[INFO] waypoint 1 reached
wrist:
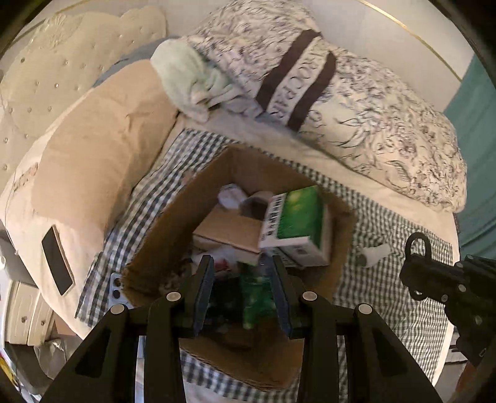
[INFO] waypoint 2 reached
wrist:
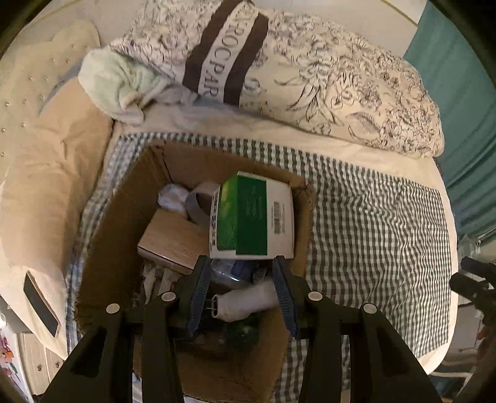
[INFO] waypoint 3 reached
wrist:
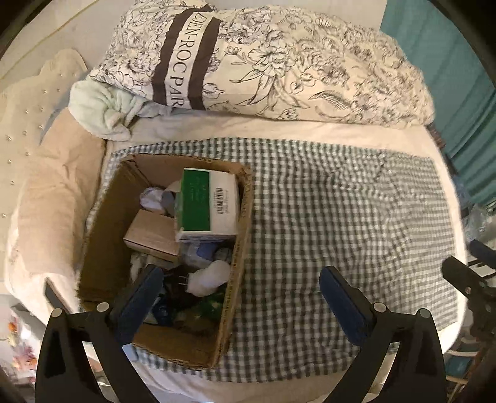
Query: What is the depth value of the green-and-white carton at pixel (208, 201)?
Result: 246 mm
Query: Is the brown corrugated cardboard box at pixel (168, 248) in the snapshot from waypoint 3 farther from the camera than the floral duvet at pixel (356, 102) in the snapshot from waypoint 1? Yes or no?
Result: no
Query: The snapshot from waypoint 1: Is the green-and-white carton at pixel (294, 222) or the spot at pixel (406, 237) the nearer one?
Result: the green-and-white carton at pixel (294, 222)
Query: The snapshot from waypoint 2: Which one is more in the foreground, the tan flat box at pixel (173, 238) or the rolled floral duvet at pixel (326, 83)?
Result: the tan flat box
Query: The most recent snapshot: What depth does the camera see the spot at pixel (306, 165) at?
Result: 413 mm
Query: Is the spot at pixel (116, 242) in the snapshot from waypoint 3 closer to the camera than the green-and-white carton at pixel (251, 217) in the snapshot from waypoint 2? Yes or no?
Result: no
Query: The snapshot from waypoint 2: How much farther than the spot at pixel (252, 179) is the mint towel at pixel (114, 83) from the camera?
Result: 100 mm
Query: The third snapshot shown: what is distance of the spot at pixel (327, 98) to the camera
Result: 409 mm
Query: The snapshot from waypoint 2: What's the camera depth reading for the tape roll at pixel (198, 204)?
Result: 275 mm
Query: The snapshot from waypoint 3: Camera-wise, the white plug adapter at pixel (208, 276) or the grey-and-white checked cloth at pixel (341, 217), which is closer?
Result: the white plug adapter
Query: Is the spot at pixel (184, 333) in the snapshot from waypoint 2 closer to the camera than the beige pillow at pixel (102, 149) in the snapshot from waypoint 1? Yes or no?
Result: yes
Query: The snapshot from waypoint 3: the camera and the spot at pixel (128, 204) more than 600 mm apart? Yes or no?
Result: no
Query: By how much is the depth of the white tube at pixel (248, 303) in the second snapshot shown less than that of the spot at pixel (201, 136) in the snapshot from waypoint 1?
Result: 255 mm
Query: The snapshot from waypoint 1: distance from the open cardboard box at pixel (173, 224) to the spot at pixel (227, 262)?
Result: 95 mm
